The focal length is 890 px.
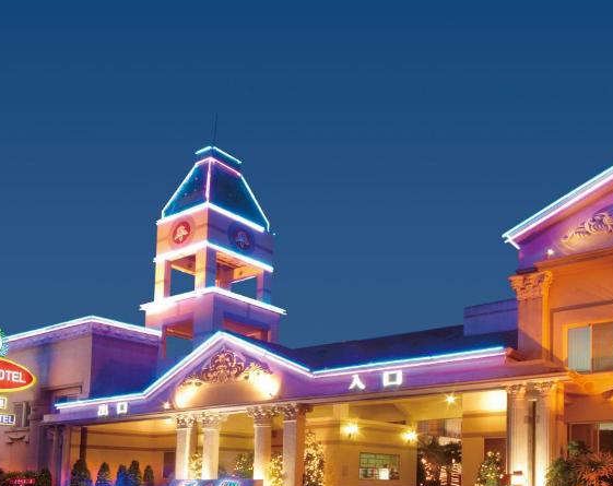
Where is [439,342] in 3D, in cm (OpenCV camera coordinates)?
(521, 389, 3486)

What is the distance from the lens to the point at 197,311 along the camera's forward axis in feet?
168

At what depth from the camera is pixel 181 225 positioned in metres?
54.2

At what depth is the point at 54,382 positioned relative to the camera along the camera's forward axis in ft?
167

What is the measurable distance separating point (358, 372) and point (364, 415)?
1068 cm

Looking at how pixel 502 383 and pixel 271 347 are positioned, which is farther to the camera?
pixel 271 347

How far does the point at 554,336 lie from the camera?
2941 cm

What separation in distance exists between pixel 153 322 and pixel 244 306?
5.62 metres

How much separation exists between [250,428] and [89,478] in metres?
9.04

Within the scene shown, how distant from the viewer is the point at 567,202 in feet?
95.9

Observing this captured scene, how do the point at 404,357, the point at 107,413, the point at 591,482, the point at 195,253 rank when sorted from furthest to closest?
the point at 195,253
the point at 107,413
the point at 404,357
the point at 591,482

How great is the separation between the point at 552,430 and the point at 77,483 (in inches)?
1086

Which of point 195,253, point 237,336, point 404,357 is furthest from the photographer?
point 195,253

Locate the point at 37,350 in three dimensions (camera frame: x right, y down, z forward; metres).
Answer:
(-15.86, 6.33, 52.70)

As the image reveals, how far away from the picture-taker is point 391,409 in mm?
39049

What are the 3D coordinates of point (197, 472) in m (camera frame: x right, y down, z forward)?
(-4.78, 10.03, 39.05)

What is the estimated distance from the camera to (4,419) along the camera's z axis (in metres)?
45.7

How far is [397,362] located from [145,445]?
2535 centimetres

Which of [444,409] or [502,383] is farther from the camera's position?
[444,409]

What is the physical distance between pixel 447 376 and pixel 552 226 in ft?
20.2

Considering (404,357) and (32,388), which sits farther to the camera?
(32,388)

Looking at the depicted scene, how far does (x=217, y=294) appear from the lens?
2005 inches

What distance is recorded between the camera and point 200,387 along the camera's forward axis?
3930 centimetres
